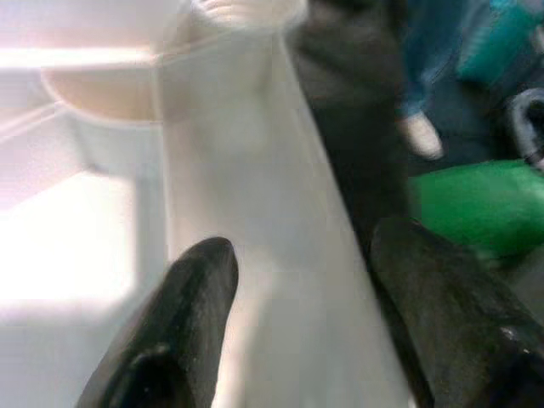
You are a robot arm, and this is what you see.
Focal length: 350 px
* **distance camera to pixel (480,276):** 6.8cm
* **measured distance pixel (436,322) to pixel (454,296):** 0.7cm
* **larger camera distance pixel (512,15) or pixel (447,356):** Pixel (512,15)
* **pixel (432,376) z distance from camera:** 7.5cm
